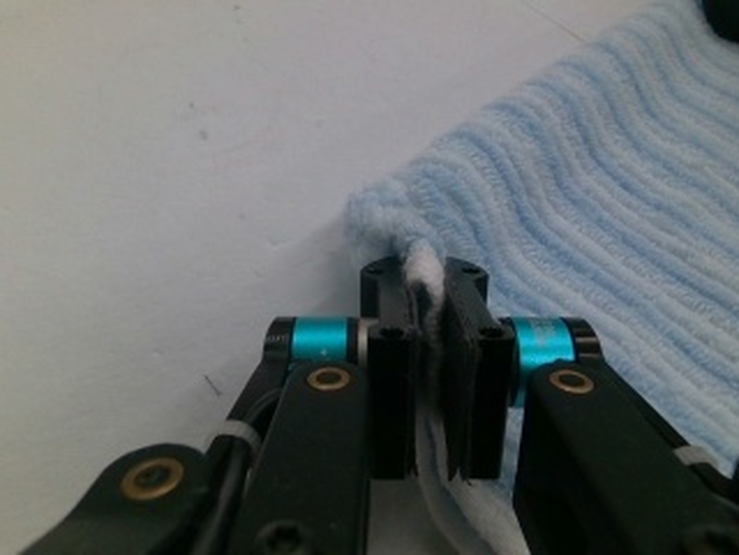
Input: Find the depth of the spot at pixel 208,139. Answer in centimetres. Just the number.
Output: 13.6
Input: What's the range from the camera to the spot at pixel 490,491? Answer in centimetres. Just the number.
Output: 8.3
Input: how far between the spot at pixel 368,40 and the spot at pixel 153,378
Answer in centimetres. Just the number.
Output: 13.2
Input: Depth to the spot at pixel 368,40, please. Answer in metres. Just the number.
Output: 0.172
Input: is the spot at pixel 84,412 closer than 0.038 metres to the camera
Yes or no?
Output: no
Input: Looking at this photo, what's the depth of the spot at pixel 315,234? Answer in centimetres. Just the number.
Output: 12.5
